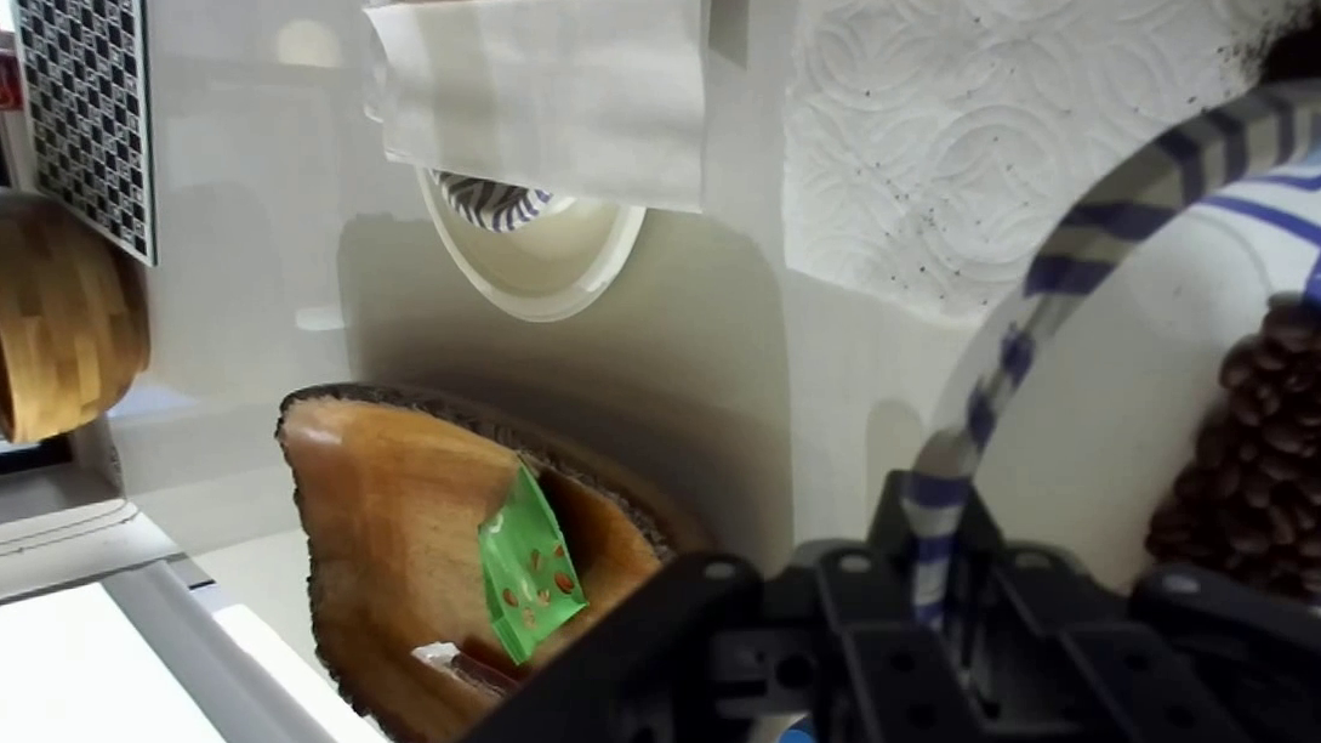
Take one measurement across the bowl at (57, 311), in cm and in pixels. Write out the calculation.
Physical size ≈ 26.0 cm
Edges: (58, 205), (58, 434)
Size in pixels = 434 − 205 = 229 px
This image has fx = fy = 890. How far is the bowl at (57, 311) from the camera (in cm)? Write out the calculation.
Depth = focal length × physical size ÷ size in pixels = 890 × 26.0 ÷ 229 = 101.0 cm
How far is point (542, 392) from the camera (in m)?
0.513
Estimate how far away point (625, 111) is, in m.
0.361
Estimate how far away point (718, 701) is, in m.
0.120
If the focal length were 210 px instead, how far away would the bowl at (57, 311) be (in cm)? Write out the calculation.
Depth = focal length × physical size ÷ size in pixels = 210 × 26.0 ÷ 229 = 23.8 cm
